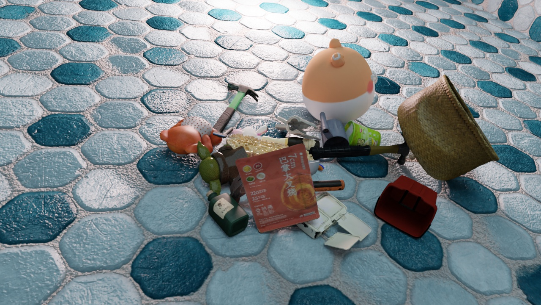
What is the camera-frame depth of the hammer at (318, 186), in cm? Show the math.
Opposite edges: (230, 193), (343, 180)
Real size across the line of sight ≈ 30.1 cm
Apparent size = √((343 − 230)² + (193 − 180)²) = 114 px
Focal length ≈ 390 px
Distance from the camera = focal length × real size ÷ apparent size = 390 × 30.1 ÷ 114 = 103.0 cm
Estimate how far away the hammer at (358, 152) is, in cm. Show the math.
Opposite edges: (313, 158), (409, 152)
Real size across the line of sight ≈ 30.5 cm
Apparent size = √((409 − 313)² + (158 − 152)²) = 96 px
Distance from the camera = focal length × real size ÷ apparent size = 390 × 30.5 ÷ 96 = 123.9 cm
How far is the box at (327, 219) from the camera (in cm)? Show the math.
Opposite edges: (316, 196), (367, 235)
Real size across the line of sight ≈ 16.9 cm
Apparent size = √((367 − 316)² + (235 − 196)²) = 64 px
Distance from the camera = focal length × real size ÷ apparent size = 390 × 16.9 ÷ 64 = 103.0 cm
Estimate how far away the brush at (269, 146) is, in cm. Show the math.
Opposite edges: (225, 142), (309, 149)
Real size across the line of sight ≈ 25.3 cm
Apparent size = √((309 − 225)² + (149 − 142)²) = 84 px
Distance from the camera = focal length × real size ÷ apparent size = 390 × 25.3 ÷ 84 = 117.5 cm
